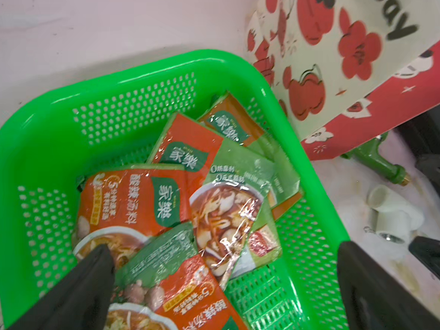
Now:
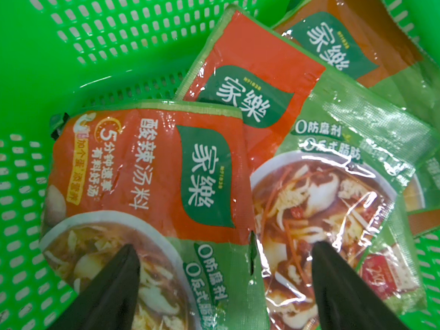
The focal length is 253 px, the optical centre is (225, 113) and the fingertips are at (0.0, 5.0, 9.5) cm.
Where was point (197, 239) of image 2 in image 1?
[162, 235]
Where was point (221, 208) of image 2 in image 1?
[175, 217]
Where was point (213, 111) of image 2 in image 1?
[169, 167]
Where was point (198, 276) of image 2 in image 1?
[164, 253]
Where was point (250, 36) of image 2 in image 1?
[185, 125]
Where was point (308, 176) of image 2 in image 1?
[219, 194]
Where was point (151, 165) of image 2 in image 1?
[137, 199]
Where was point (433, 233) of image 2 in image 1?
[282, 217]
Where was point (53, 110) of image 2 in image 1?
[75, 173]
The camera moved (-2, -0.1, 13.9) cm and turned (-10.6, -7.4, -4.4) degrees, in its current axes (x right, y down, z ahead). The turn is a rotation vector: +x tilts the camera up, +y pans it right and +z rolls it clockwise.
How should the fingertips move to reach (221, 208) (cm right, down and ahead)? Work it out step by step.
In image 1: (175, 217)
Lens distortion: small, but non-square pixels can throw off triangulation
Depth ≈ 12.4 cm
Right of the camera ≈ -0.2 cm
Down from the camera ≈ 4.3 cm
Offset = (right, down, depth) − fingertips = (-0.2, 4.3, 12.4) − (0.0, 5.0, 9.5) = (-0.2, -0.7, 2.9) cm
Between the fingers? no
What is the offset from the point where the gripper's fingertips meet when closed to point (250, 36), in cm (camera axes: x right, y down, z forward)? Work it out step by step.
In image 1: (185, 125)
Lens distortion: small, but non-square pixels can throw off triangulation
Depth ≈ 13.6 cm
Right of the camera ≈ 1.3 cm
Down from the camera ≈ -3.9 cm
Offset = (right, down, depth) − fingertips = (1.3, -3.9, 13.6) − (0.0, 5.0, 9.5) = (1.3, -8.9, 4.1) cm
Between the fingers? no
